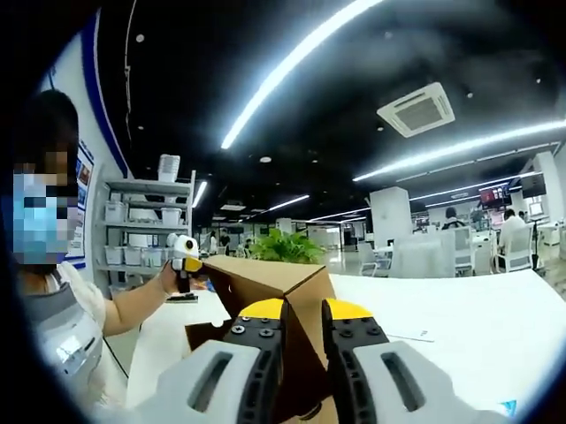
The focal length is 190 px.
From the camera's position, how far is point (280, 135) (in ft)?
8.87

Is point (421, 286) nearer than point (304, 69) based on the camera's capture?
Yes

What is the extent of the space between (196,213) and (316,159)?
12.942 feet

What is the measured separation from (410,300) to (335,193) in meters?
4.80

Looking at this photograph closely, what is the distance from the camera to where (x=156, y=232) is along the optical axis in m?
2.23

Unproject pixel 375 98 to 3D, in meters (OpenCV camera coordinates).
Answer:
(0.946, -1.437, 1.807)

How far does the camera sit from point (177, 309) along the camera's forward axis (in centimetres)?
54.5

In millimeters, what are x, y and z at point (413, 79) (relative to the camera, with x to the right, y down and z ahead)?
(1284, -1524, 1344)

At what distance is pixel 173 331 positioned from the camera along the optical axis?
0.37 m

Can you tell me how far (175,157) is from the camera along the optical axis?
216.3 cm

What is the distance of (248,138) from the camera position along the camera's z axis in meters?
2.72

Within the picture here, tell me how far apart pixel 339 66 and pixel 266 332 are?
211.2 centimetres

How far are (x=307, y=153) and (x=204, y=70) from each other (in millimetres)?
2298

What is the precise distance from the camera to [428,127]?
6.433 feet

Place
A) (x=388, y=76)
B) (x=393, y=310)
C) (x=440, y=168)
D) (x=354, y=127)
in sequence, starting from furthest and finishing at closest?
(x=440, y=168), (x=354, y=127), (x=388, y=76), (x=393, y=310)

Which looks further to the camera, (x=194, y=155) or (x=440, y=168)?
(x=440, y=168)

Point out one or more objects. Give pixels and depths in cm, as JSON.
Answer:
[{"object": "table", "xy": [442, 310], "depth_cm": 38.6}]

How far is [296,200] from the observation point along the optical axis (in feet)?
17.34
